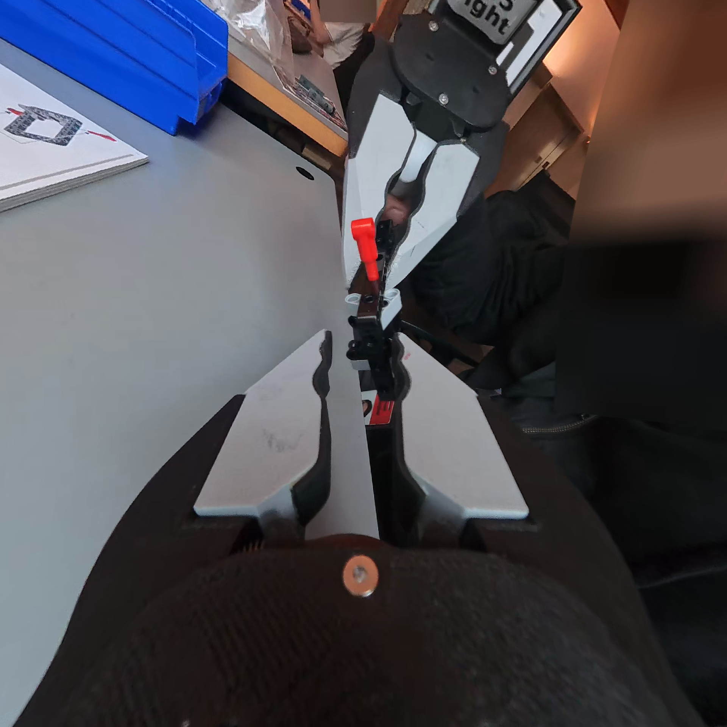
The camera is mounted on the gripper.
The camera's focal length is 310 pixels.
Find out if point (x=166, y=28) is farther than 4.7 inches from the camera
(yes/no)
Yes

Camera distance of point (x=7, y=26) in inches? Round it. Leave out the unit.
11

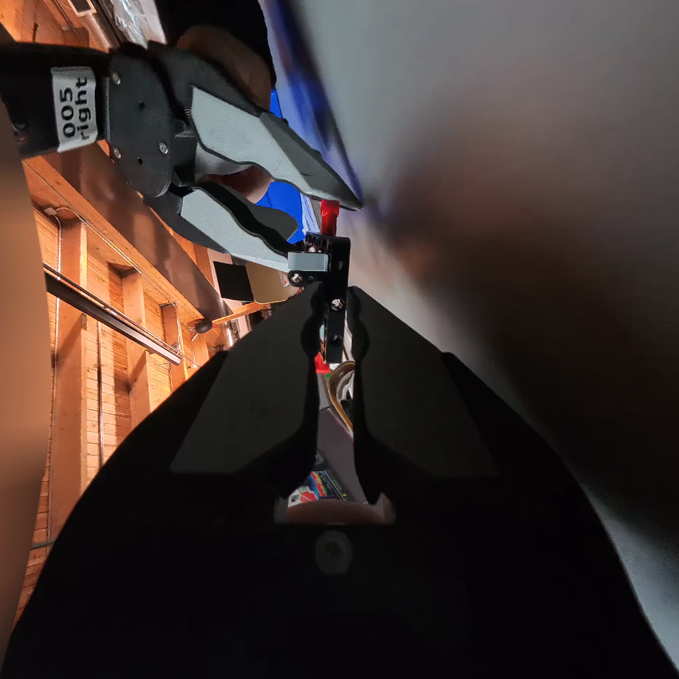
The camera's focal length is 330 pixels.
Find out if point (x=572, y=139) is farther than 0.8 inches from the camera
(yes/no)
Yes

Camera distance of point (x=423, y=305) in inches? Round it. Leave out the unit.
5

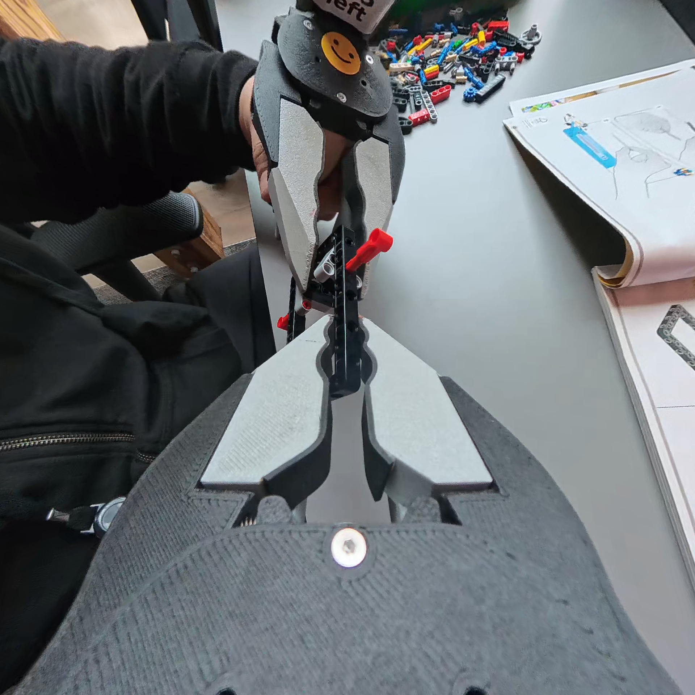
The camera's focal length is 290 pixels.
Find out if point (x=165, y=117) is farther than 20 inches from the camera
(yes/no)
No

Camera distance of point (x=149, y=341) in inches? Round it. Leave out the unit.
11

